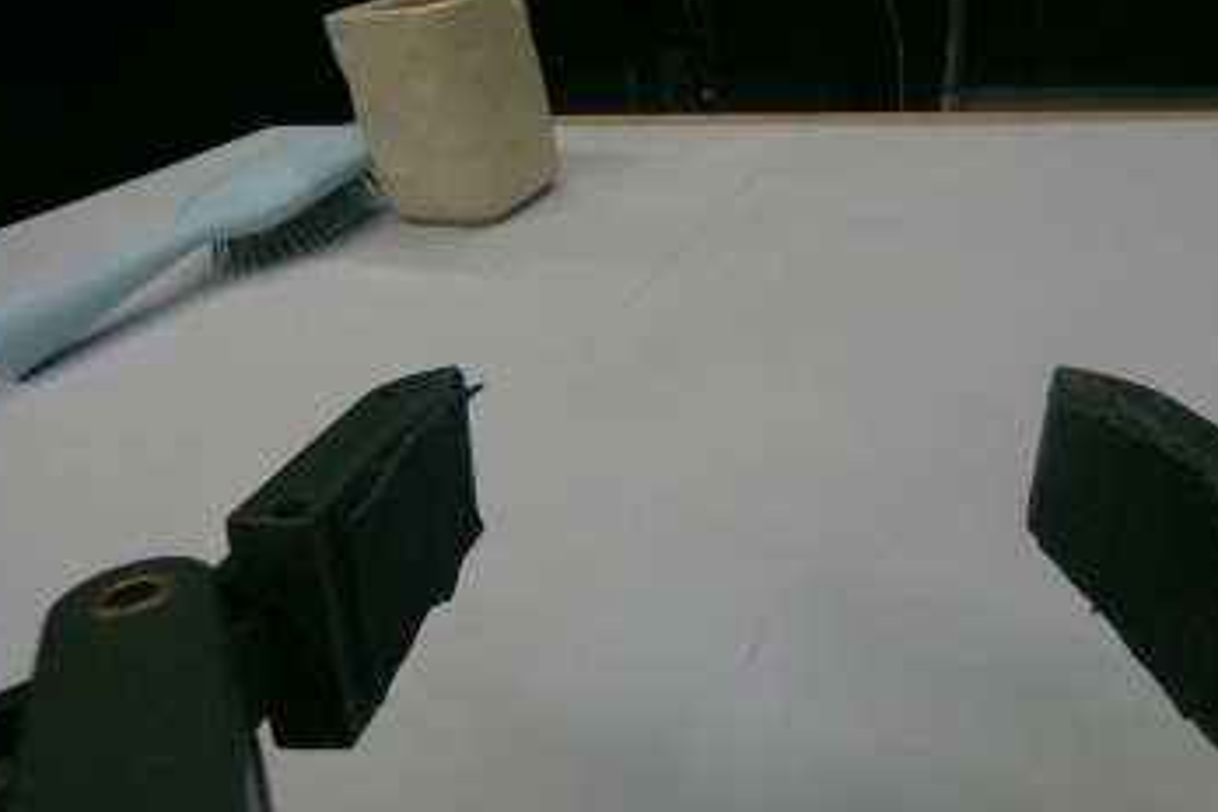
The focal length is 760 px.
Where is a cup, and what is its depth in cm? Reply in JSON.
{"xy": [432, 47], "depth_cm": 35.2}
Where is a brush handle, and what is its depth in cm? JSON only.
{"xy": [15, 330], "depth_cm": 31.4}
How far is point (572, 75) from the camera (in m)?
1.84
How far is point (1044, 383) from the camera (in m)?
0.23
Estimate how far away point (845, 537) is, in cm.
19.0
